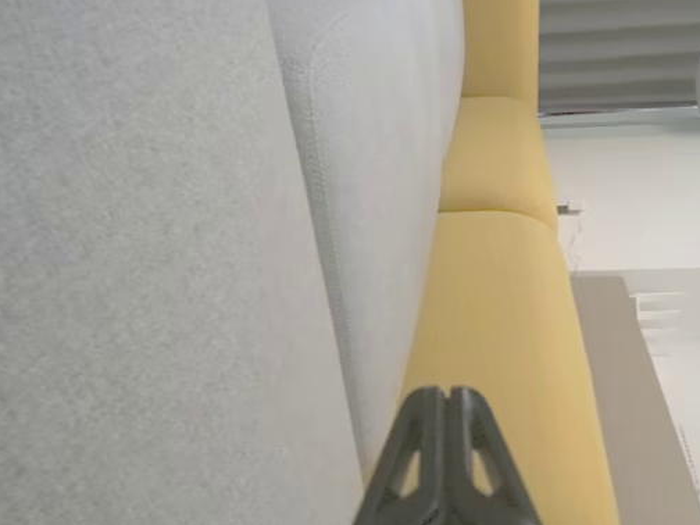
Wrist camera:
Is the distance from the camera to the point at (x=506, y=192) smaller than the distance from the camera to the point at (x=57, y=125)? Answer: no
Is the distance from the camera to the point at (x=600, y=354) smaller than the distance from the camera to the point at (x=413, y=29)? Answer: no
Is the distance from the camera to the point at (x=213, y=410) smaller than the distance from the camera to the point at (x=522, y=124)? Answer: yes
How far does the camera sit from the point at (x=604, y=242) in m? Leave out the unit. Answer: 2.20
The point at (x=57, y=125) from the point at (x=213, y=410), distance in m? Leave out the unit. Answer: 0.14
